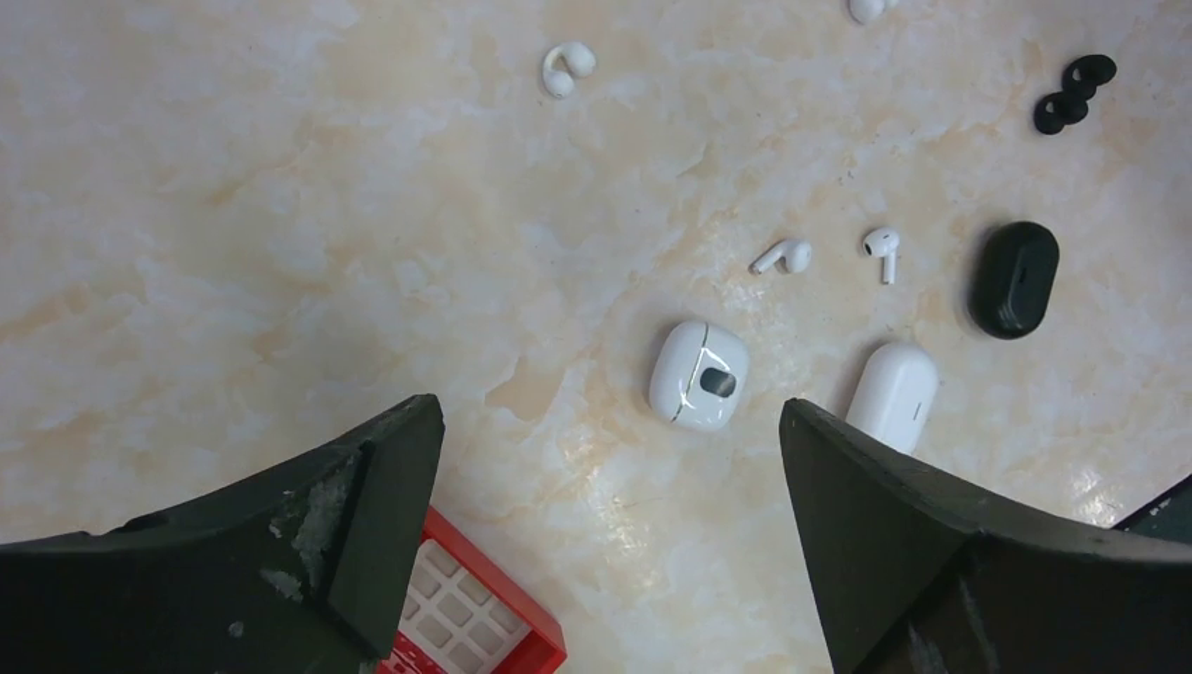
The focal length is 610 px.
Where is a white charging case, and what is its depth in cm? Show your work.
Location: (900, 378)
Edge pixels: (861, 380), (929, 407)
Apparent size = √((929 - 861)² + (407 - 380)²) = 73 px
Real size ≈ 3.7 cm
Distance from the camera = focal length × real size / apparent size = 610 × 3.7 / 73 = 30.9 cm
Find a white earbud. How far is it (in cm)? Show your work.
Location: (577, 56)
Edge pixels: (544, 86), (587, 46)
Apparent size = √((587 - 544)² + (86 - 46)²) = 59 px
Real size ≈ 2.8 cm
Distance from the camera = focal length × real size / apparent size = 610 × 2.8 / 59 = 28.9 cm
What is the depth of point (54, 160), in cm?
26.9
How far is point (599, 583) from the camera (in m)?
0.314
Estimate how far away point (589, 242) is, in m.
0.310
